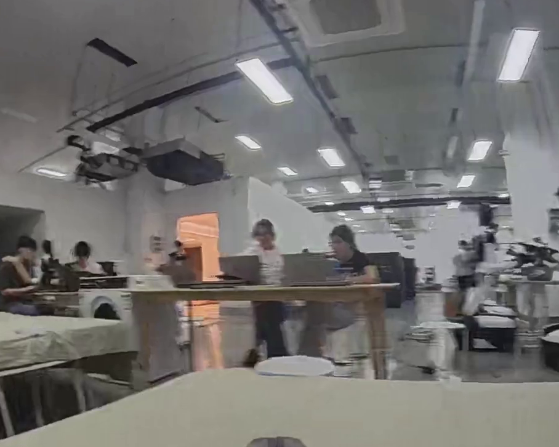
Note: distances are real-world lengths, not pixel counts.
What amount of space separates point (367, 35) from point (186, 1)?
314.2 cm

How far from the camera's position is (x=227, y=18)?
5.206 meters

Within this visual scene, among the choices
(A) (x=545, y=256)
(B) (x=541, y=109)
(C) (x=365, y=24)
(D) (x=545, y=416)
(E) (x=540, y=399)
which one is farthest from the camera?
(B) (x=541, y=109)

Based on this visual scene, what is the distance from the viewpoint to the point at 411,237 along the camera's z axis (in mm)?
8190

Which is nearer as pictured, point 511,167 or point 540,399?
point 540,399

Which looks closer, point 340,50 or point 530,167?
point 530,167

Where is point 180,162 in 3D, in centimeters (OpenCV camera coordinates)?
(-197.9, -127.9, 688.7)

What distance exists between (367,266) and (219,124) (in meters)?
7.512

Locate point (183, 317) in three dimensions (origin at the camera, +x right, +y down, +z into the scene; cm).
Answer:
(-83.0, 78.7, 284.6)

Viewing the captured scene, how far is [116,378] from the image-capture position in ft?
5.902

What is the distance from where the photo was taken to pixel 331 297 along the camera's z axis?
176.7 centimetres

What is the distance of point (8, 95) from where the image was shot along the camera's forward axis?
19.747ft

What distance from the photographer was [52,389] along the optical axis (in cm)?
174.2

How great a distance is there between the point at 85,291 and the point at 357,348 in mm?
2388

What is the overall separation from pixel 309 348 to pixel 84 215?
6.506 meters

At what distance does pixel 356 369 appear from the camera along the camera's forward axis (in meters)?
2.756

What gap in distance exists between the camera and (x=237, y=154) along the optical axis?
30.737 ft

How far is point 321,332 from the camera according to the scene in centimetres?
240.5

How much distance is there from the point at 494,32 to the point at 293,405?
688.4 centimetres

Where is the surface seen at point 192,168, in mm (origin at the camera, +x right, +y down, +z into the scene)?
(-1799, -1188, 7191)

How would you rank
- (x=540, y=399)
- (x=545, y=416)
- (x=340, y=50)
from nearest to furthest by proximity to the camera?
(x=545, y=416) < (x=540, y=399) < (x=340, y=50)

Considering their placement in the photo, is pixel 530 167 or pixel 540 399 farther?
pixel 530 167

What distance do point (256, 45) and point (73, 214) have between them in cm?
498.6
